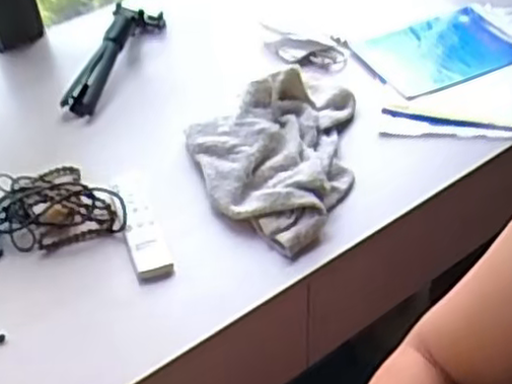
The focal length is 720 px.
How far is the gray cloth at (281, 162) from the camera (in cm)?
83.9
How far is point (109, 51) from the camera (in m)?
0.978
